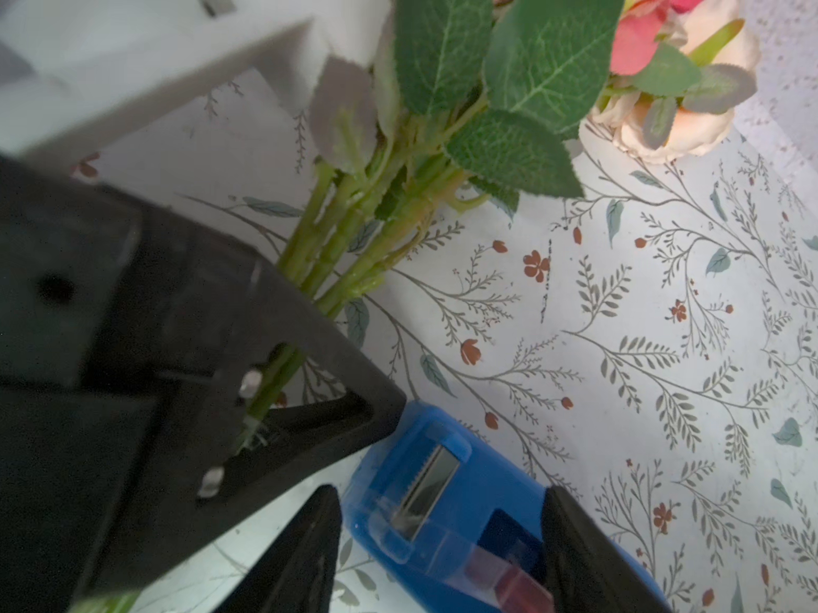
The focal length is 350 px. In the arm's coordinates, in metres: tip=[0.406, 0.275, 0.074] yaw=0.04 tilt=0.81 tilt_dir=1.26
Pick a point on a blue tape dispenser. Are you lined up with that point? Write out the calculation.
Blue tape dispenser: pixel (443, 509)
Going straight down, the gripper lands at: (426, 496)
Offset right in the image ~ 0.008 m
Offset up in the image ~ -0.005 m
Image right, in the arm's axes = (cos(yaw), sin(yaw)) = (cos(0.04), sin(0.04)) = (0.999, 0.040)
Image up, in the arm's axes = (-sin(yaw), cos(yaw)) = (-0.040, 0.999)
Move = offset right * image right + offset up * image up = 0.008 * (0.999, 0.040) + (-0.005) * (-0.040, 0.999) = (0.008, -0.005) m
New position = tip + move = (0.406, 0.275) + (0.008, -0.005) = (0.414, 0.270) m
Distance to move = sqrt(0.008**2 + (-0.005)**2) = 0.009 m
Lined up (within 0.02 m)? 0.009 < 0.02, so yes
